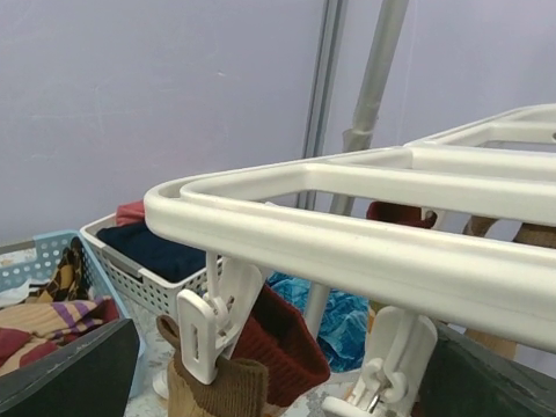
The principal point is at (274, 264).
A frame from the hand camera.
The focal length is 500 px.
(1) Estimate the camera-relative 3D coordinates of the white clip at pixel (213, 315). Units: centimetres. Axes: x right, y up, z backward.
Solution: [-2.0, -1.7, -16.6]
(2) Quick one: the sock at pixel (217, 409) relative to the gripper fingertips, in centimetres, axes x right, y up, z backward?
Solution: [-2.1, -3.7, -4.3]
